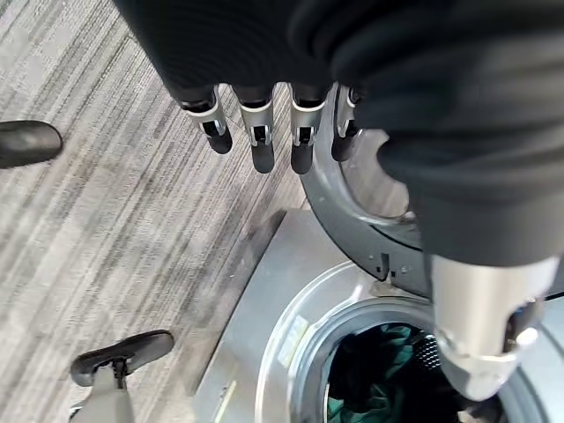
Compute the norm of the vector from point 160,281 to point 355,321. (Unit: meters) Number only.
0.382
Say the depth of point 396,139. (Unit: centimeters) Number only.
6.2
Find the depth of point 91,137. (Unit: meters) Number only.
0.459
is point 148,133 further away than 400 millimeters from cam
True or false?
true
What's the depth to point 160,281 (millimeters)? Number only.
551
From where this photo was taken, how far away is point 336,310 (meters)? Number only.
0.465
